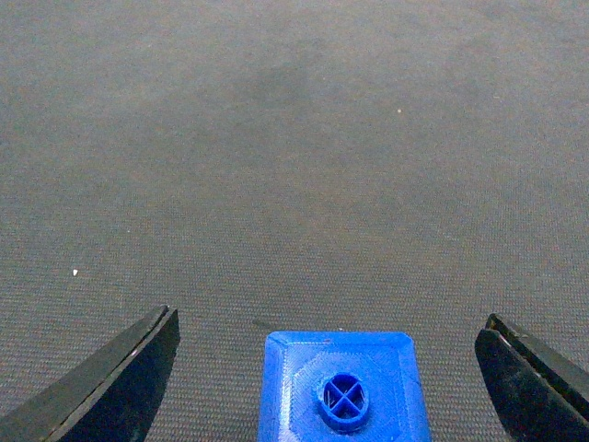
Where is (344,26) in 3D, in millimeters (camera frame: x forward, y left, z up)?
(542, -63, 306)

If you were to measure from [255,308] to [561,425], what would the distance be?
0.488 feet

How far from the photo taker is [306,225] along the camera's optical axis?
0.796 ft

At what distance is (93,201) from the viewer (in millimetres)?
264

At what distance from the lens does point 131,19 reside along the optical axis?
0.583 meters

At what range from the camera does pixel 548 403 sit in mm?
73

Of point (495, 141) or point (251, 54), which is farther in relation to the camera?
point (251, 54)

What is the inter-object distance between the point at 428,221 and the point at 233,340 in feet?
0.475

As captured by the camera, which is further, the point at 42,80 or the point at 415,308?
the point at 42,80

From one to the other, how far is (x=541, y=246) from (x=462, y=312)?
0.256 ft

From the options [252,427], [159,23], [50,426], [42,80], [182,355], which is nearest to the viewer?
[50,426]

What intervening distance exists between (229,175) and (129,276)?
106 mm

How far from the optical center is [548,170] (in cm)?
28.0

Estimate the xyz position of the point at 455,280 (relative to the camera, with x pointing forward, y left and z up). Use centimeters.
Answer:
(21.0, -8.7, -2.7)

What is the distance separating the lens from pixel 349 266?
218mm

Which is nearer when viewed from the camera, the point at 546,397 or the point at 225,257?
the point at 546,397

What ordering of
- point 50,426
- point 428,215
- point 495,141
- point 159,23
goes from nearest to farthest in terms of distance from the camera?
point 50,426, point 428,215, point 495,141, point 159,23

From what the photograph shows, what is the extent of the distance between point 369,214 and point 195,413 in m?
0.156

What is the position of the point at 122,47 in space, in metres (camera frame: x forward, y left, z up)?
(0.491, 0.239, 0.249)

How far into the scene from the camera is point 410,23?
1.807 ft

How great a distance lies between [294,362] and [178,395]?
9.1cm

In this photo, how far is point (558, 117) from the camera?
340mm

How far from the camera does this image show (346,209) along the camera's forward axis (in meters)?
0.253
